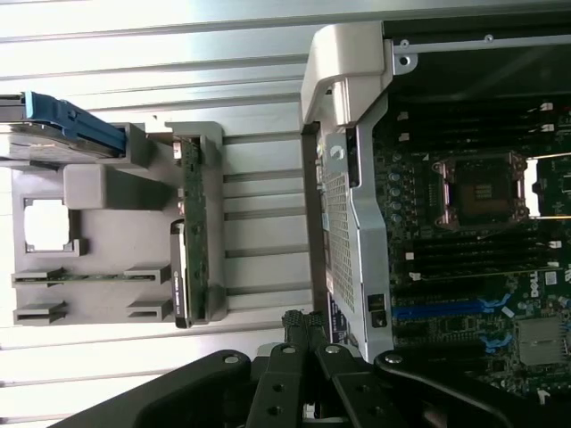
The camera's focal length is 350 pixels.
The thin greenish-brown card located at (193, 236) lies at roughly 302 millimetres from the camera.
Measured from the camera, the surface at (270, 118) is 367 millimetres away.
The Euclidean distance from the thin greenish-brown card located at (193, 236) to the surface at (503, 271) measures 307 millimetres.
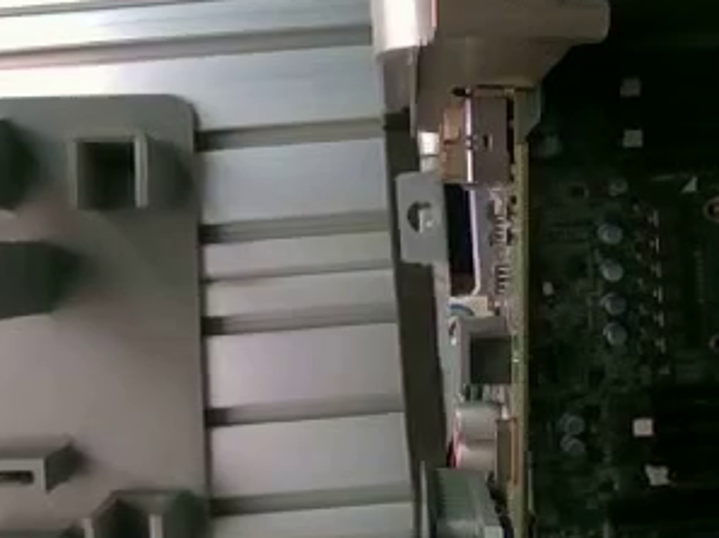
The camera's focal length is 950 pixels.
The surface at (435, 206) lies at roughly 256 millimetres from the camera.
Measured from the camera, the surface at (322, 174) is 411 millimetres away.
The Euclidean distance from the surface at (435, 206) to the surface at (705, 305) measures 180 millimetres.
